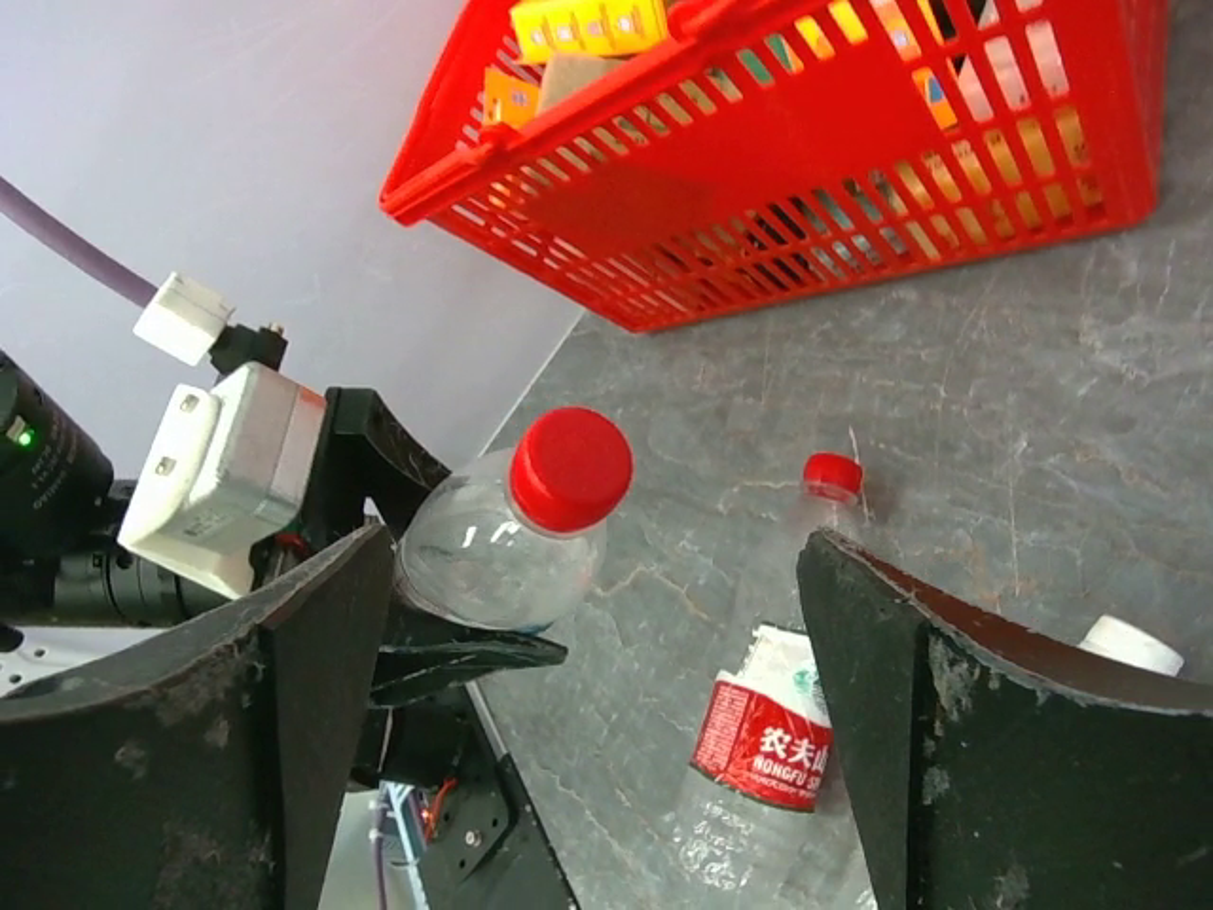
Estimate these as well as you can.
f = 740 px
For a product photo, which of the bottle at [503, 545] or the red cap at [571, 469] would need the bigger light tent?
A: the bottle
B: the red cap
A
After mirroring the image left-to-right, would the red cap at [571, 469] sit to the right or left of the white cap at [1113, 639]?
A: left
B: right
B
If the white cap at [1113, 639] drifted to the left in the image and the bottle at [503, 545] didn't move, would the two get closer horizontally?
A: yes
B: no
A
